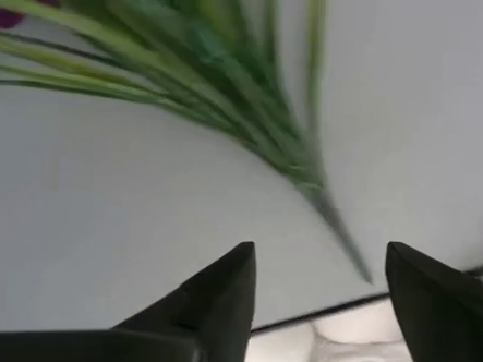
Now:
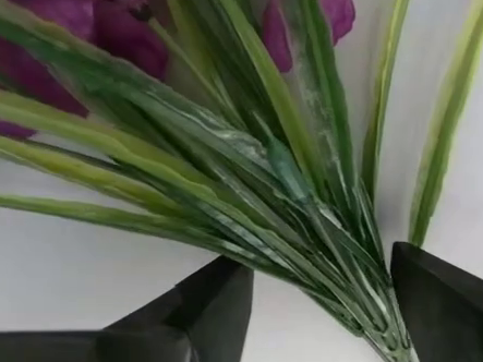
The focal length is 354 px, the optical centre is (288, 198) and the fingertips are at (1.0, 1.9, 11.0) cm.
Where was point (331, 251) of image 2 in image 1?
[249, 103]
